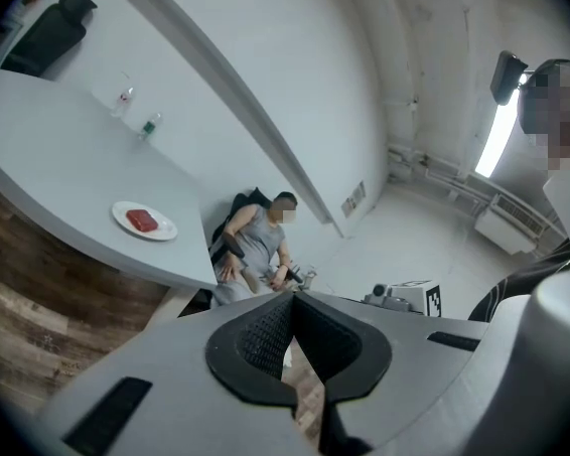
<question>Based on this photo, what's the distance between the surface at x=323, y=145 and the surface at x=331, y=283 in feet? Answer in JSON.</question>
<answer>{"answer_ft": 7}</answer>
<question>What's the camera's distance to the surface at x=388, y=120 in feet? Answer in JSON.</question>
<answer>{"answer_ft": 5}</answer>
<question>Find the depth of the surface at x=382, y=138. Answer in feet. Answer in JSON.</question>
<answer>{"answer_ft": 6}</answer>
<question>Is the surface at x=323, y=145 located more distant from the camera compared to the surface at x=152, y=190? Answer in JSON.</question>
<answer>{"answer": true}</answer>
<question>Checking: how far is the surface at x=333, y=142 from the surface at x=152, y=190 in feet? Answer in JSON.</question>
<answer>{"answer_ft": 5}</answer>
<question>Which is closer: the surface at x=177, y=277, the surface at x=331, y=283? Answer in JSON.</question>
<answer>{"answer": "surface at x=177, y=277"}</answer>
